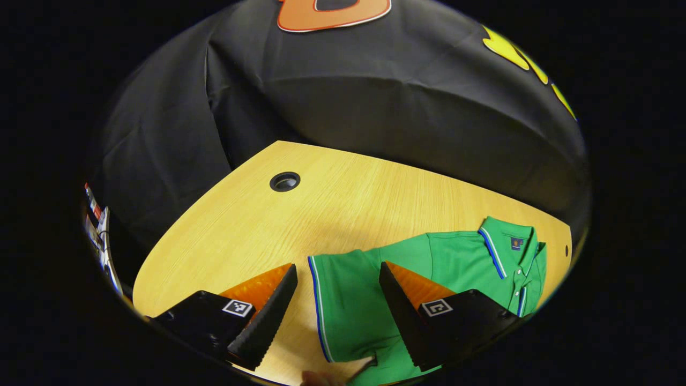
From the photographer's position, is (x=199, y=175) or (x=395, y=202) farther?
(x=199, y=175)

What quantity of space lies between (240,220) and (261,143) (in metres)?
0.331

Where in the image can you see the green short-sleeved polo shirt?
[429,267]

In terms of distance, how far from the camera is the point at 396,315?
8.4 centimetres

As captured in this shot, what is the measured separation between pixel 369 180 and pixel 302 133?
0.695 feet

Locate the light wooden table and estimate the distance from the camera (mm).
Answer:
(332, 209), 210 mm

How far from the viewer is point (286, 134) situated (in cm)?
37.7

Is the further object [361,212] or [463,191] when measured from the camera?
[463,191]

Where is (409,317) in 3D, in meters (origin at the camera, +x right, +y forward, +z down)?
(0.037, 0.065, 0.074)

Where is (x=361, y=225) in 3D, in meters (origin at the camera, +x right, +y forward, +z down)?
(0.022, 0.190, 0.037)

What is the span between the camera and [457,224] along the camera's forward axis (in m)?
0.185

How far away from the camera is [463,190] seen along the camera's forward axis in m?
0.240

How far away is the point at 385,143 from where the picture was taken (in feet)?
0.976

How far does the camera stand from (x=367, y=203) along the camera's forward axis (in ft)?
0.713

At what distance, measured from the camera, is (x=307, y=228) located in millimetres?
187

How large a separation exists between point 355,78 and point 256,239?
308mm

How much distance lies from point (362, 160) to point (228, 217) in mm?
243

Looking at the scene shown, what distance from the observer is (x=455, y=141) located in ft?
0.760
